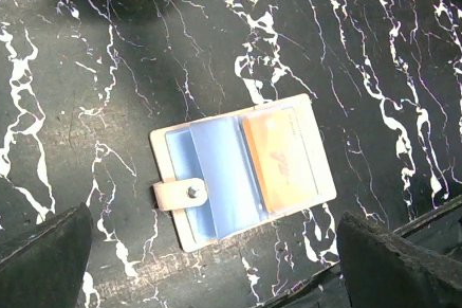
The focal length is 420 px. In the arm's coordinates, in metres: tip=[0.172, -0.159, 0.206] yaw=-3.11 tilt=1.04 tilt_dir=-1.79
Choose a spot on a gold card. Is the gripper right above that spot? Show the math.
Gold card: at (280, 160)
Going straight down, the gripper lands at: (121, 214)
Offset right in the image ≈ 0.138 m
Offset up in the image ≈ 0.049 m
Image right, in the arm's axes = (cos(yaw), sin(yaw)) = (cos(-3.11), sin(-3.11)) = (-1.000, -0.032)
Image up, in the arm's axes = (-sin(yaw), cos(yaw)) = (0.032, -1.000)
Move = offset right · image right + offset up · image up = 0.138 · (-1.000, -0.032) + 0.049 · (0.032, -1.000) = (-0.136, -0.053) m
Target = tip + move = (0.172, -0.159) + (-0.136, -0.053) = (0.036, -0.212) m
Length of the move = √((-0.136)² + (-0.053)²) = 0.146 m
Lined up (within 0.02 m)? 0.146 ≥ 0.02, so no
